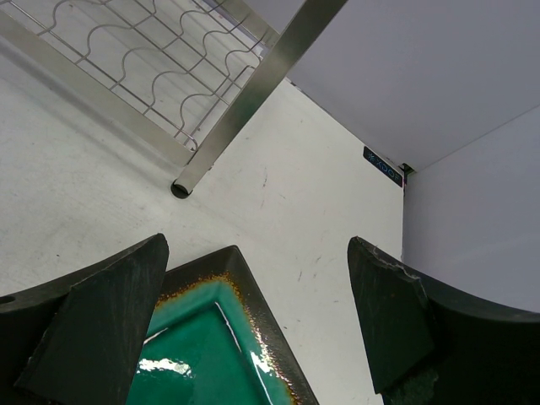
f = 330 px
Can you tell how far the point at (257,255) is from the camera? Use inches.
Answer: Roughly 15.6 inches
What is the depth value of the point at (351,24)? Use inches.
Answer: Roughly 20.5 inches
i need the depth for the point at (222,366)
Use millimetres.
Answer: Roughly 308 millimetres
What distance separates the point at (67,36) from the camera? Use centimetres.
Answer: Roughly 37.2 centimetres
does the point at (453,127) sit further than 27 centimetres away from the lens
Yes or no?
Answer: Yes
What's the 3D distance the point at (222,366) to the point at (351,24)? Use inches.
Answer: Roughly 20.4 inches
